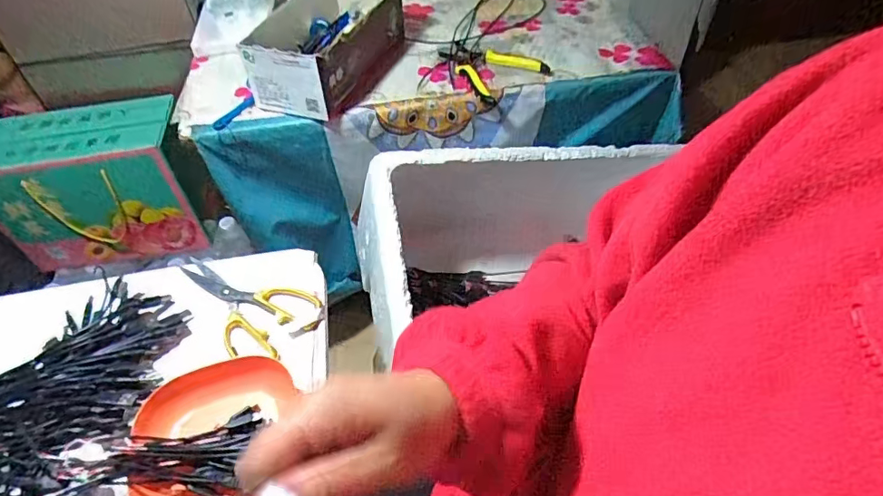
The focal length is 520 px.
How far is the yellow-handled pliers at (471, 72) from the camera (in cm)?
77.3
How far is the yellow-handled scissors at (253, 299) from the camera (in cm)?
53.8
